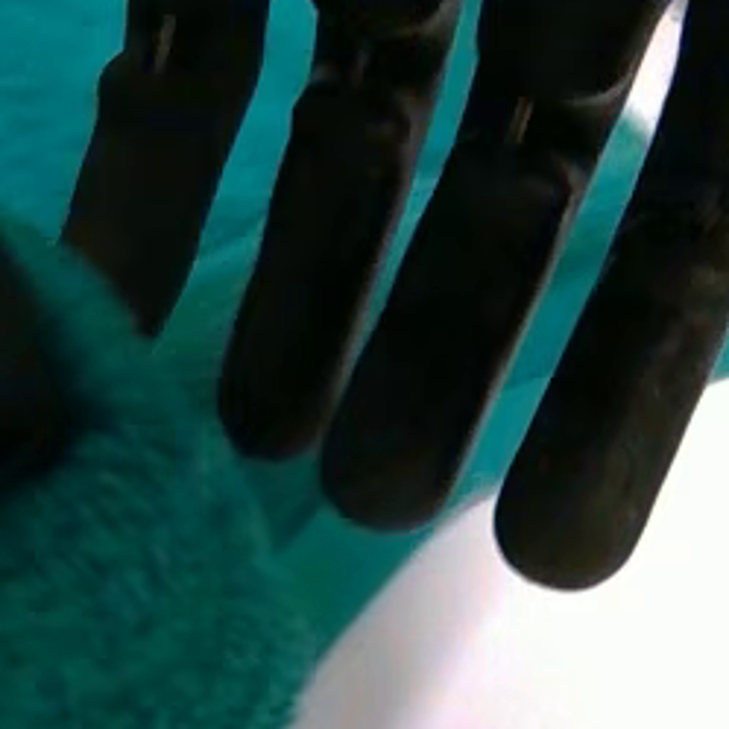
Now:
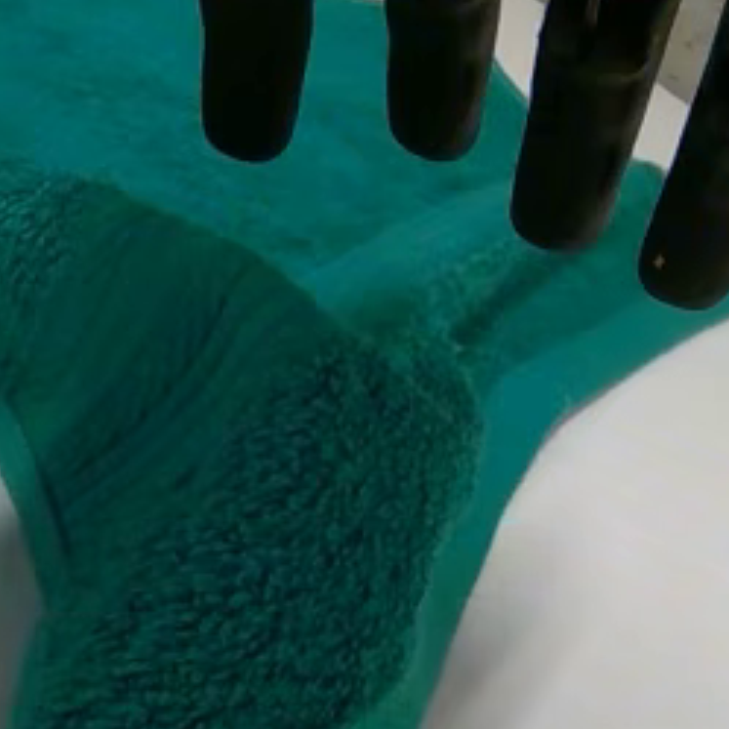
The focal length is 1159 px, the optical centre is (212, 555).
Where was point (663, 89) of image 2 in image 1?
out of view
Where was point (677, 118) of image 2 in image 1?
out of view
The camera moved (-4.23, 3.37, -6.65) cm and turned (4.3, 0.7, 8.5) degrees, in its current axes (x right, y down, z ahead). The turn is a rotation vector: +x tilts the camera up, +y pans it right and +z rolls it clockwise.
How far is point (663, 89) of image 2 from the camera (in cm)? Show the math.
Same point in image 1: out of view, so can't triangulate
Depth ~ 63.2 cm
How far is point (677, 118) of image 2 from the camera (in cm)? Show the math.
Same point in image 1: out of view, so can't triangulate
Depth ~ 59.3 cm
